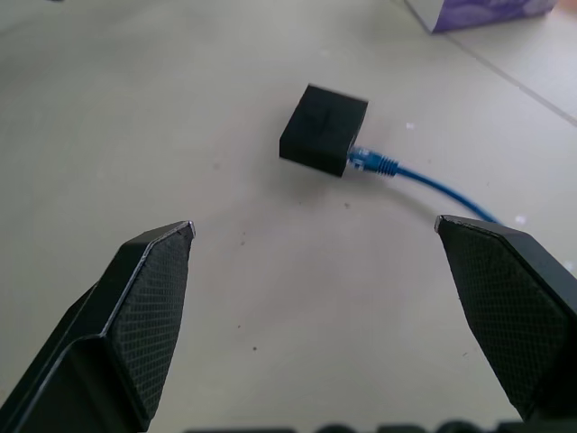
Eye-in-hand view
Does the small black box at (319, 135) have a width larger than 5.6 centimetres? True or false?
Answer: false
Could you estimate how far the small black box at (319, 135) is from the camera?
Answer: 8.8 inches
